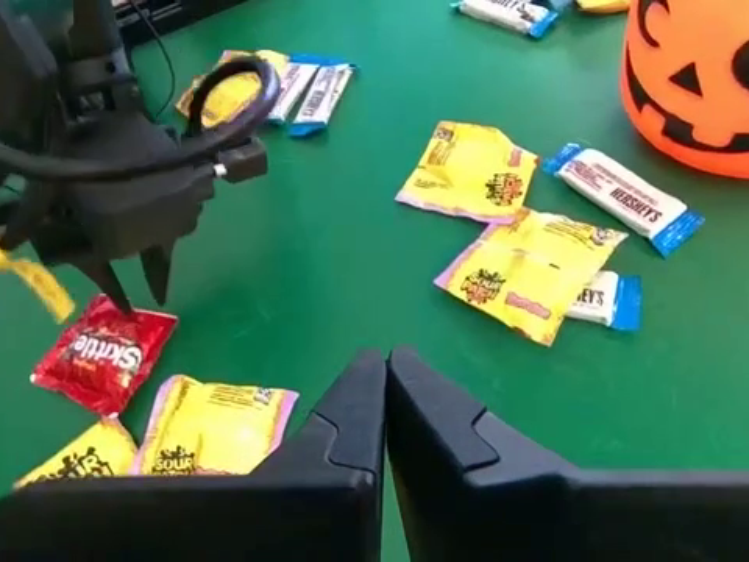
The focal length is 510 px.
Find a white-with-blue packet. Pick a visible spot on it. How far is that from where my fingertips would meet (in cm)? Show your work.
Where the fingertips would meet: at (389, 367), depth ≈ 10.9 cm
White-with-blue packet: at (654, 213), depth ≈ 29.6 cm
Forward = object depth - fingertip depth = 29.6 - 10.9 = 18.7 cm
Right of the fingertips ≈ 17.5 cm
Down from the fingertips ≈ -5.9 cm
Total distance = √(forward² + right² + down²) = √(18.7² + 17.5² + (-5.9)²) = 26.3 cm
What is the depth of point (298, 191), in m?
0.376
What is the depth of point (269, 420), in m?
0.278
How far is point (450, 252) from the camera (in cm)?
31.9
